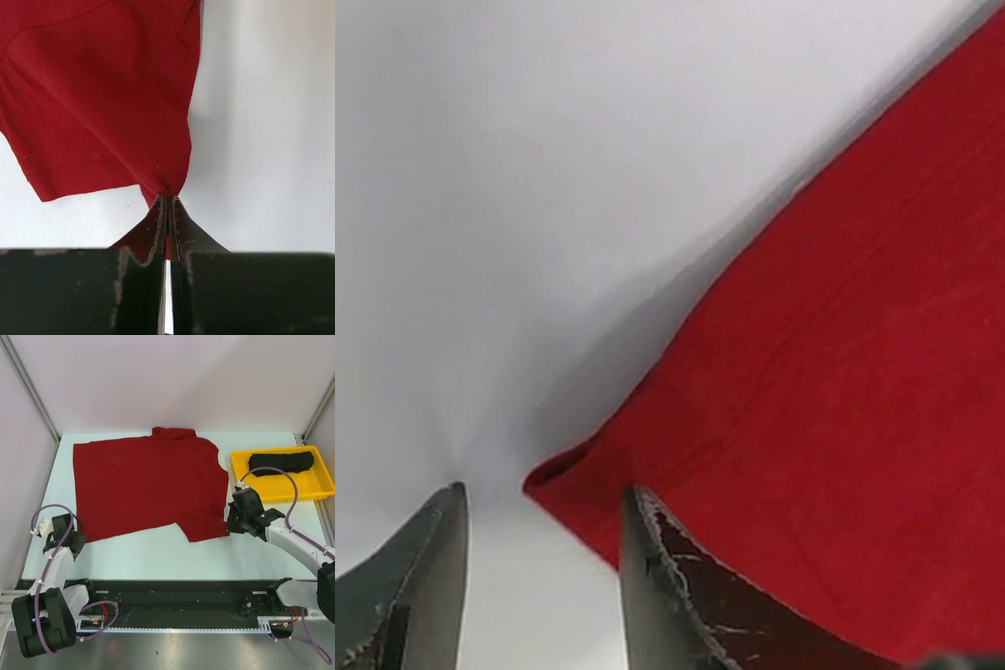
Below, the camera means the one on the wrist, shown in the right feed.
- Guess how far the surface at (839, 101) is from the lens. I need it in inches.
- 6.3 inches
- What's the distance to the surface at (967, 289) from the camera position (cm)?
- 17.9 centimeters
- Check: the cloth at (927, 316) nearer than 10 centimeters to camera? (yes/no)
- no
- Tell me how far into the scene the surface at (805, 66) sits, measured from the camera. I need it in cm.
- 15.7 centimeters
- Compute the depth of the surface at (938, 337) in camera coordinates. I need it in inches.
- 7.1 inches
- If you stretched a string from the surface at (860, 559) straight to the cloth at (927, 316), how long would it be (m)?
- 0.054 meters
